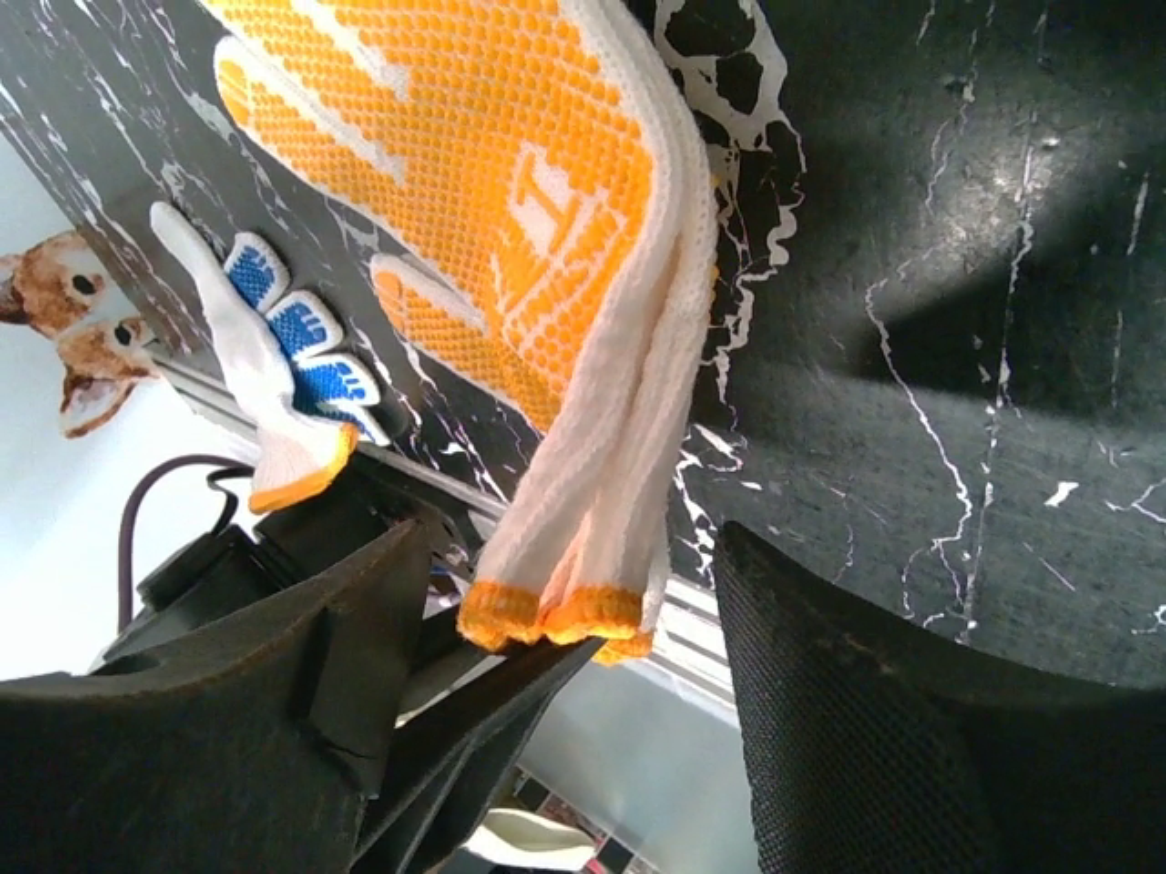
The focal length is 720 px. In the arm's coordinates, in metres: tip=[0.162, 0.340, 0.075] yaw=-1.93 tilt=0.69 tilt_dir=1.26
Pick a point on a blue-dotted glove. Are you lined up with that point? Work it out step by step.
Blue-dotted glove: at (337, 390)
Going straight down, the gripper lands at: (730, 376)
Offset right in the picture ≈ -0.195 m
Offset up in the picture ≈ -0.131 m
Picture right, in the arm's axes = (cos(yaw), sin(yaw)) = (cos(-1.93), sin(-1.93)) = (-0.352, -0.936)
Picture up, in the arm's axes = (-sin(yaw), cos(yaw)) = (0.936, -0.352)
Move = offset right × picture right + offset up × picture up = -0.195 × (-0.352, -0.936) + (-0.131) × (0.936, -0.352) = (-0.054, 0.229) m
Goal = tip + move = (0.162, 0.340) + (-0.054, 0.229) = (0.108, 0.569) m
Distance to move = √((-0.054)² + 0.229²) = 0.235 m
Lined up (within 0.02 m)? 0.235 ≥ 0.02, so no
